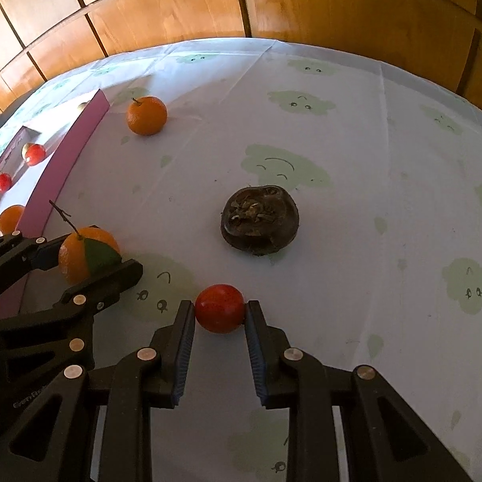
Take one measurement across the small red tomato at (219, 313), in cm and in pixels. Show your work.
Actual span ~ 2.5 cm
Opposite edges: (219, 284), (219, 333)
Span in the image = 333 - 284 = 49 px
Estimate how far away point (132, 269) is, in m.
0.140
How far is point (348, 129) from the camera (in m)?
0.182
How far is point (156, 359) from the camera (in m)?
0.075
